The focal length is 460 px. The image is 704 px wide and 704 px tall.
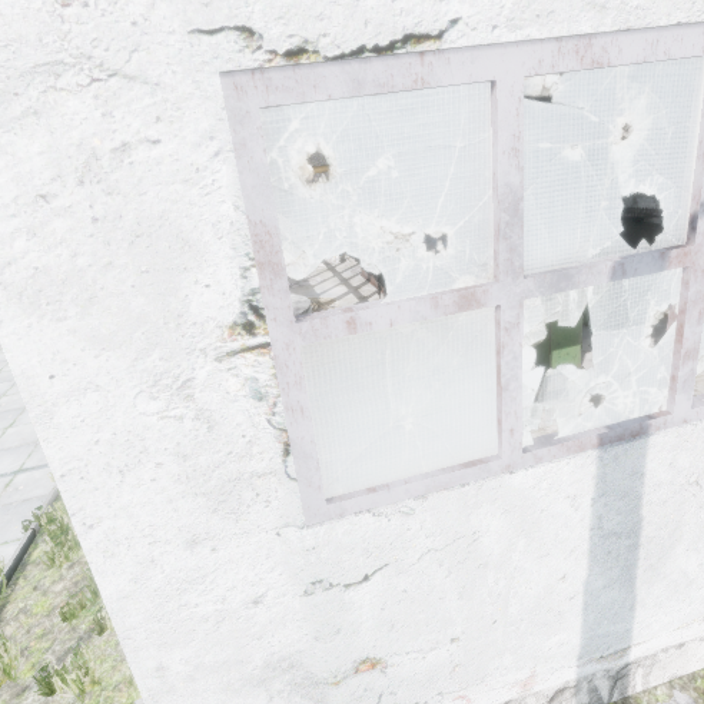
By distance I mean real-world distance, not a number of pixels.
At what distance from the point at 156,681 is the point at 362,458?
4877mm

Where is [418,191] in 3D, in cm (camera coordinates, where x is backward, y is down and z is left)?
(-1221, -443, -180)

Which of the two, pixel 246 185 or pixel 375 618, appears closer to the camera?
pixel 246 185

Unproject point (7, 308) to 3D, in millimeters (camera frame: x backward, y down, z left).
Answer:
(-1992, -202, 1548)

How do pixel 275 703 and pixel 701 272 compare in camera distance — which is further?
pixel 275 703

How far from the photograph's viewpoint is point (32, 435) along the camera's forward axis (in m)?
9.74

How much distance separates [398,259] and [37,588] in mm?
9856

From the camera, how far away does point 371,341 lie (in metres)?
12.1

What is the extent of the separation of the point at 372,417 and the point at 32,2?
306 inches

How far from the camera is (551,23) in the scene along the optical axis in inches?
82.7

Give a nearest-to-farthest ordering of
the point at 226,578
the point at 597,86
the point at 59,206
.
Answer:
the point at 59,206 < the point at 226,578 < the point at 597,86

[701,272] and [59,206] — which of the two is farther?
[701,272]

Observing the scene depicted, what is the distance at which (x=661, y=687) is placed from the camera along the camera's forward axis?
14.6ft

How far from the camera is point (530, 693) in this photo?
404 cm

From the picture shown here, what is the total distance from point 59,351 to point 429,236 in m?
9.13

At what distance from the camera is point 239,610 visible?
9.74 feet

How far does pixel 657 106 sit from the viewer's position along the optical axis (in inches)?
861

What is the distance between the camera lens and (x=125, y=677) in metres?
5.00

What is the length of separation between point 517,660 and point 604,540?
1.19 m

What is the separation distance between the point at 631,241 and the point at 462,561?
14.9 metres

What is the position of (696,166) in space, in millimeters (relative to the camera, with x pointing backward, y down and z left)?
(-2692, -1105, -2029)

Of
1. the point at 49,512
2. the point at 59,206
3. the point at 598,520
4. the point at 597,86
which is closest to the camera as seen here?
the point at 59,206

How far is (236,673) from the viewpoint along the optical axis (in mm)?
3159
